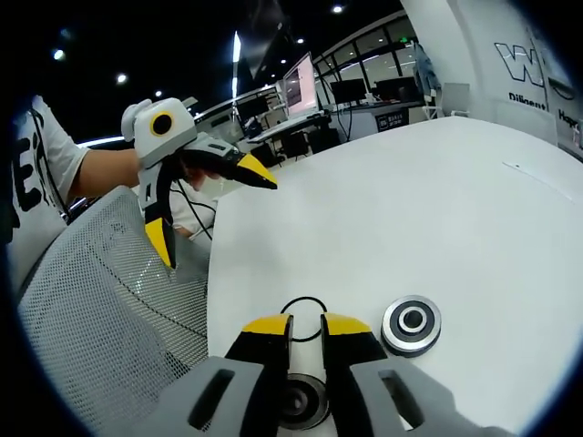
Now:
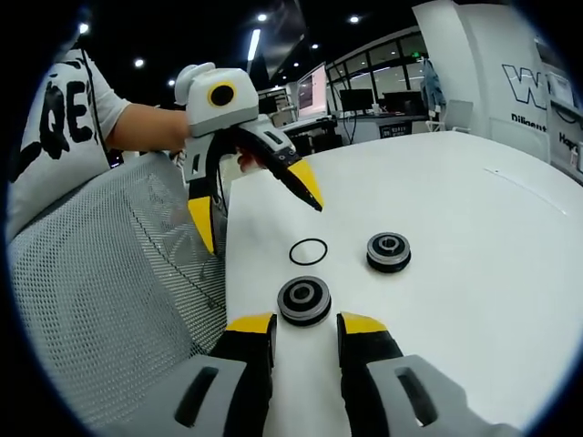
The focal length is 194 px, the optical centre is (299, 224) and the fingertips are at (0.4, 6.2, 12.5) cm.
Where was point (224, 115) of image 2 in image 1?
[168, 141]
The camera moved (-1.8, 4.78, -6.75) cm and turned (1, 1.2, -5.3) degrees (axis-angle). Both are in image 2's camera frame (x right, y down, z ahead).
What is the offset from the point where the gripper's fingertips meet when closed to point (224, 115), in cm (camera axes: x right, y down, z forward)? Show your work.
In image 1: (168, 141)
Lens distortion: too large to triangulate
Depth by eye ≈ 16.0 cm
Right of the camera ≈ -7.5 cm
Down from the camera ≈ -10.9 cm
From the fingertips = (right, down, depth) - fingertips = (-7.5, -10.9, 16.0) - (0.4, 6.2, 12.5) = (-7.9, -17.1, 3.5) cm
Between the fingers? no
